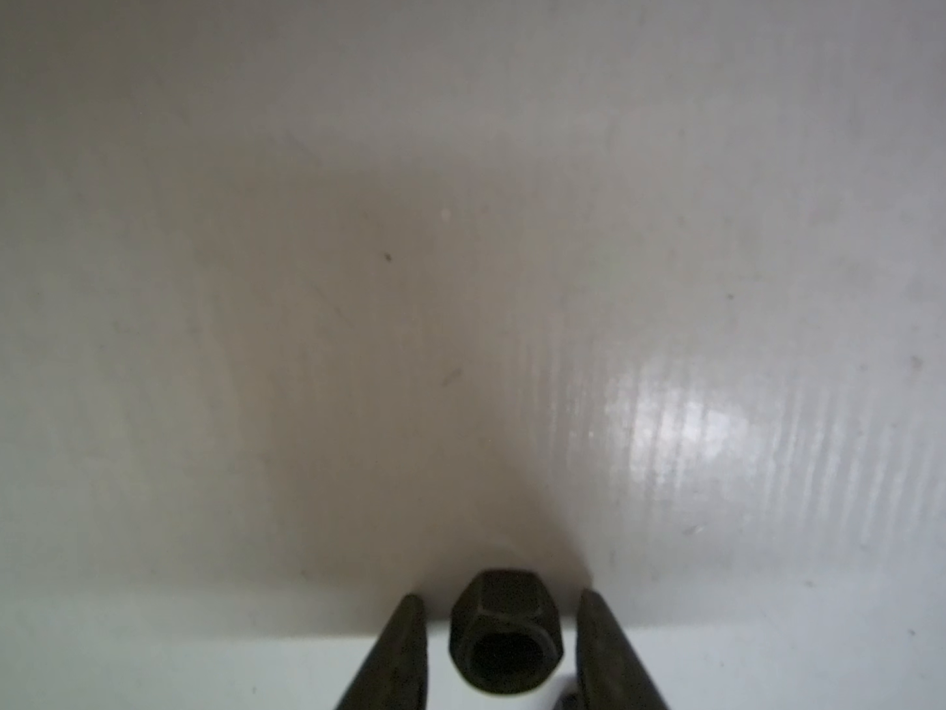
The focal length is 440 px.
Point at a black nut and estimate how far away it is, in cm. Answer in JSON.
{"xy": [507, 640], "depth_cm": 8.9}
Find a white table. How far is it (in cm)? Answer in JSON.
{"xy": [828, 249], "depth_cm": 6.9}
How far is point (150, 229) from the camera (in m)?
0.07
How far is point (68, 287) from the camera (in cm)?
7.1
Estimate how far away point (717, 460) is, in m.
0.08
